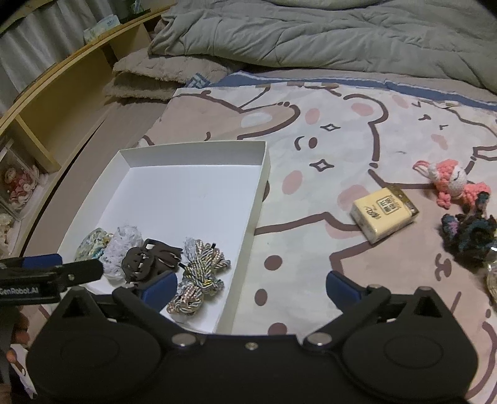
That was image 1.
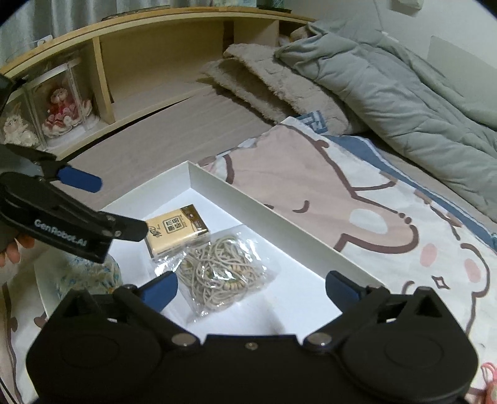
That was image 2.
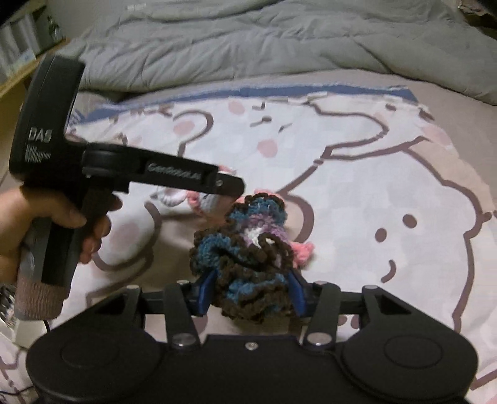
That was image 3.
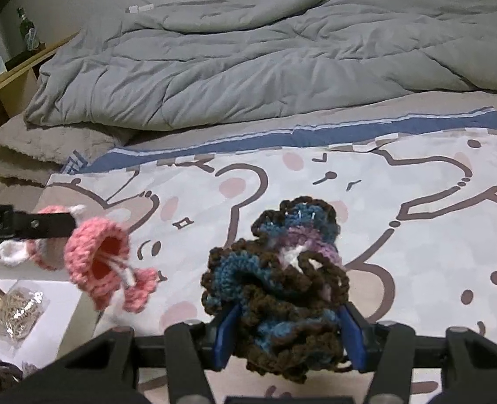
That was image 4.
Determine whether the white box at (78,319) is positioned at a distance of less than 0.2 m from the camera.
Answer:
No
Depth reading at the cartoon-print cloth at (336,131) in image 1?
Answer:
~0.371 m
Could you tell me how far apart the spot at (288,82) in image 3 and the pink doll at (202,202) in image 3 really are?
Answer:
~0.427 m
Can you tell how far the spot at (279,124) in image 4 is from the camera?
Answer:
~0.663 m
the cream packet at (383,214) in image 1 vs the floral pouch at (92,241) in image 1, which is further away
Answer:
The floral pouch
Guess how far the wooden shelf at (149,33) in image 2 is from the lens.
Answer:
~0.572 m
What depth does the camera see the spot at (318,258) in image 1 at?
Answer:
~0.256 m
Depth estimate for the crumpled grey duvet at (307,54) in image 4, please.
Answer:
~0.692 m
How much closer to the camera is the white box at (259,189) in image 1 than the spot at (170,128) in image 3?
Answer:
0.089 m
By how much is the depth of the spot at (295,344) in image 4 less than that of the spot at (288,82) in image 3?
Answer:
0.367 m
